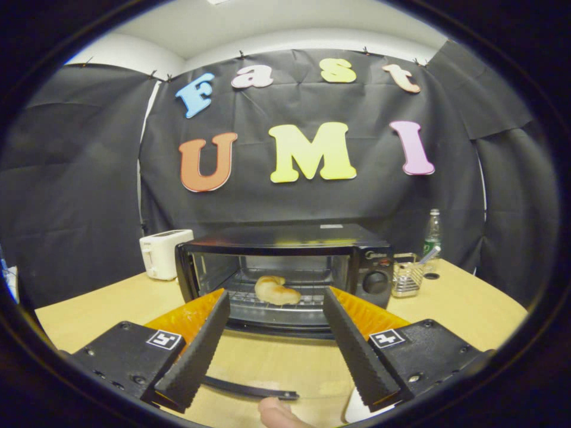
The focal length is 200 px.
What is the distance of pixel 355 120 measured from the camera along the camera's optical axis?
0.768 m

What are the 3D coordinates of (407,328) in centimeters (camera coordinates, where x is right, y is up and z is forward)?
(6.8, -6.9, 6.9)

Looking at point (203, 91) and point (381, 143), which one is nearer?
point (381, 143)

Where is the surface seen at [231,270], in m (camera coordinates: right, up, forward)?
(-0.132, -0.158, 0.438)

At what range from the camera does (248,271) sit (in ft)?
1.627

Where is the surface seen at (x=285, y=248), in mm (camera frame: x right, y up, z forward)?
(0, -54, 260)

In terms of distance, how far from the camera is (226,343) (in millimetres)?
251

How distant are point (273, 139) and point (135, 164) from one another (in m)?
0.812

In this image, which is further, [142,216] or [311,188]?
[142,216]

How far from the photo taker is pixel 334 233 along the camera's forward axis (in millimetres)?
371

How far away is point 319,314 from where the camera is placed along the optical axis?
0.305m

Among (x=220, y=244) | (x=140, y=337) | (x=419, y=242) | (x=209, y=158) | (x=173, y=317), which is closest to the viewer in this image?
(x=140, y=337)

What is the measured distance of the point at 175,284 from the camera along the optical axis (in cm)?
49.7

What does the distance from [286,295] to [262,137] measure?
0.758m

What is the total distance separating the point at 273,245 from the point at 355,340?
0.696 feet

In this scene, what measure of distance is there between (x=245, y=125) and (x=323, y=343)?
38.36 inches

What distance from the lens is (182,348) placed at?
0.199ft

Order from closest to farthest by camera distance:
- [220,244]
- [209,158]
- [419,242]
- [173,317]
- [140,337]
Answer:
[140,337]
[173,317]
[220,244]
[419,242]
[209,158]

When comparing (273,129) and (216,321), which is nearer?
(216,321)

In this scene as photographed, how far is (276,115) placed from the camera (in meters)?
0.814

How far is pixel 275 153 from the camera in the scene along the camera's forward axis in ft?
2.654

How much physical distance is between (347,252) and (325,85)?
39.15 inches

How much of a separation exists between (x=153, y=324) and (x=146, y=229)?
1.107 metres
